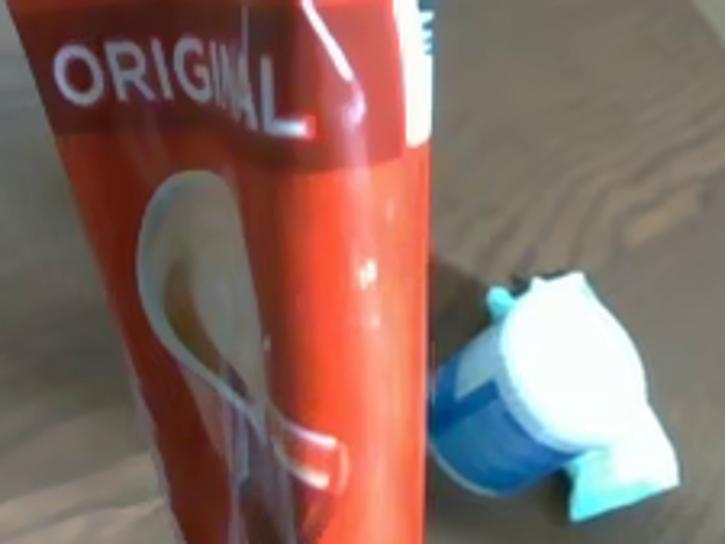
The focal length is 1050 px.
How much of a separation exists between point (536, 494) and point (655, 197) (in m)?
0.274

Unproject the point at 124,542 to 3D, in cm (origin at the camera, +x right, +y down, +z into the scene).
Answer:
(-9.7, 11.0, 41.7)

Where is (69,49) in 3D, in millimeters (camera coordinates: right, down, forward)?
(-19, -14, 67)

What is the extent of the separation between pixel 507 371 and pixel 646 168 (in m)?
0.325

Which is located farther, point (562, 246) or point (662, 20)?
point (662, 20)

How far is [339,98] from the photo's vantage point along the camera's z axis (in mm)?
59

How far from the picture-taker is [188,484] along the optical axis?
7.3 cm

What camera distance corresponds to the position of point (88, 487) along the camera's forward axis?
0.420m

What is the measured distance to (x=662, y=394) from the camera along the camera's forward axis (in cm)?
63.3

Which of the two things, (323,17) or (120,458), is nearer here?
(323,17)

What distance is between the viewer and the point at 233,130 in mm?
62

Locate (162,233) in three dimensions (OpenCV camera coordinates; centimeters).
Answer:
(-1.3, -0.2, 6.8)

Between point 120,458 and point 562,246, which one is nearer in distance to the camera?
point 120,458

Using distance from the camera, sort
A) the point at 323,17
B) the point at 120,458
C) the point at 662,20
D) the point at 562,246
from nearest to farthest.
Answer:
the point at 323,17
the point at 120,458
the point at 562,246
the point at 662,20

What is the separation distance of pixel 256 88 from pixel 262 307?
13mm

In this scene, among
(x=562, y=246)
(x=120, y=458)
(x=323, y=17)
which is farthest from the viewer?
(x=562, y=246)

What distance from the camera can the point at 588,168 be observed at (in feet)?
2.321

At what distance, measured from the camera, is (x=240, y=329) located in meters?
0.066

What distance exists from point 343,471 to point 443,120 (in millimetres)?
600

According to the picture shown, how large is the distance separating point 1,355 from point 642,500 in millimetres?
353

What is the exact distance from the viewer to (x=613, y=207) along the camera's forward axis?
2.297ft

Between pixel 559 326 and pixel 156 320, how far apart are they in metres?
0.433

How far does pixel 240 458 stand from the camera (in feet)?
0.223
